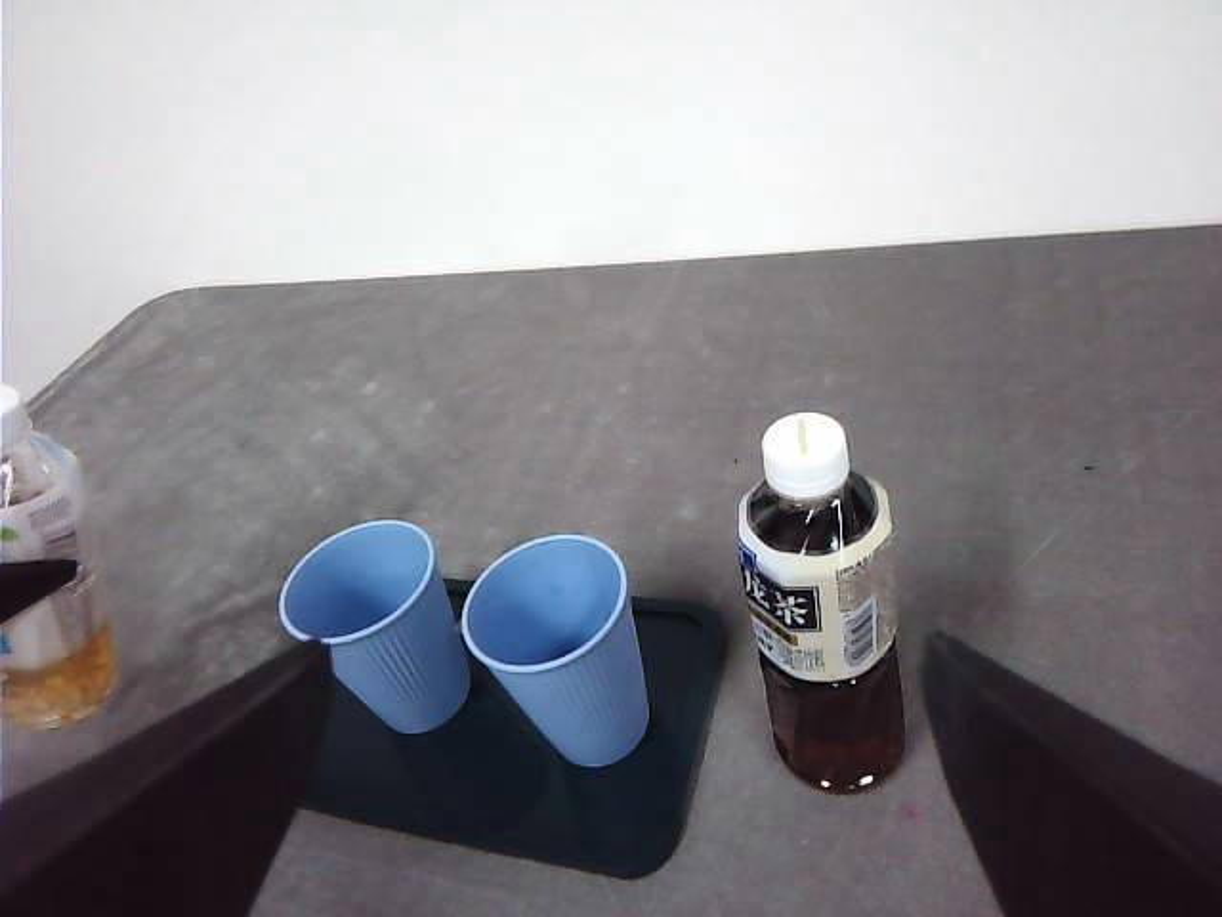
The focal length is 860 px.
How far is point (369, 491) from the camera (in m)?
0.681
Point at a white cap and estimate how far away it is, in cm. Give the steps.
Position in the image: (804, 444)
Edge pixels: (805, 413), (805, 497)
Size in the image = 497 - 413 = 84 px
Actual size: about 3.2 cm
Distance = focal length * actual size / size in the image = 860 * 3.2 / 84 = 32.8 cm
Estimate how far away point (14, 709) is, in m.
0.442
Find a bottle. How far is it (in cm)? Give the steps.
Position in the image: (816, 520)
Edge pixels: (746, 607), (895, 598)
Size in the image = sqrt((895 - 746)^2 + (607 - 598)^2) = 149 px
Actual size: about 5.9 cm
Distance = focal length * actual size / size in the image = 860 * 5.9 / 149 = 34.1 cm
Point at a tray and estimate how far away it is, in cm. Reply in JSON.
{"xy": [482, 782], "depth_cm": 46.8}
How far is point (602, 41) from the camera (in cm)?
72.3
